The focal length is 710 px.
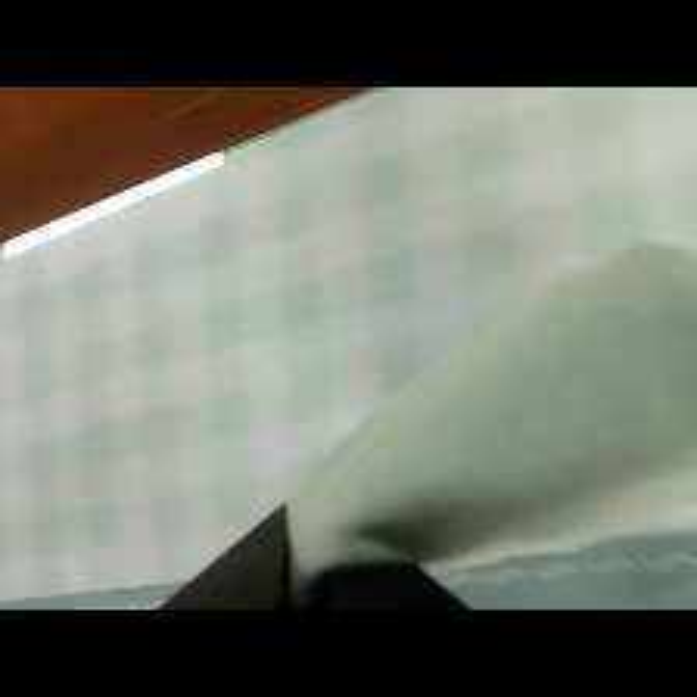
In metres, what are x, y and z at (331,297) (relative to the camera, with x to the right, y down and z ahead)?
(0.023, -0.073, 0.579)

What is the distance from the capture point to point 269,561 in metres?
0.15

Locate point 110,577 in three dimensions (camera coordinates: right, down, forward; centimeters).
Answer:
(-18.1, 17.9, 67.2)

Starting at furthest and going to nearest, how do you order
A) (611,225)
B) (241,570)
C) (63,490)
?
1. (63,490)
2. (611,225)
3. (241,570)

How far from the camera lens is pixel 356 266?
57.0 centimetres

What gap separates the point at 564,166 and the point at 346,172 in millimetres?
169

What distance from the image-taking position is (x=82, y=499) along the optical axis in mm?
695

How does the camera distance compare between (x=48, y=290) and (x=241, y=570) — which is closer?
(x=241, y=570)

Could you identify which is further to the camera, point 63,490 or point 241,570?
point 63,490

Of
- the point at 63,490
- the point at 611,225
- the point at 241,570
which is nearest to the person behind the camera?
the point at 241,570

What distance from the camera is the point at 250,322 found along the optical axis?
0.62 meters

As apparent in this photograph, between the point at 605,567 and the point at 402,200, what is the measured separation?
0.30 meters

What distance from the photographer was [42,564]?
714 millimetres

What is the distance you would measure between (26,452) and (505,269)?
508 mm

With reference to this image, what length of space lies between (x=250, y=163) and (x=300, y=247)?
95 mm

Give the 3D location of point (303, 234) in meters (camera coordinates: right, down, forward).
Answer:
(0.001, -0.128, 0.597)

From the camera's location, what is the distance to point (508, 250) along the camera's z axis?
0.51 m

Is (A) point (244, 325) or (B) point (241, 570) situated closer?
(B) point (241, 570)

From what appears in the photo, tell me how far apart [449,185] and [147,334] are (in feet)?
1.00

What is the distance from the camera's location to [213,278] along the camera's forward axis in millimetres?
639

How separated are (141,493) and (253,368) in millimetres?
164

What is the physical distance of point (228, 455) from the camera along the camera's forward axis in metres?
0.62

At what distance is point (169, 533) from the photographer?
2.109 ft
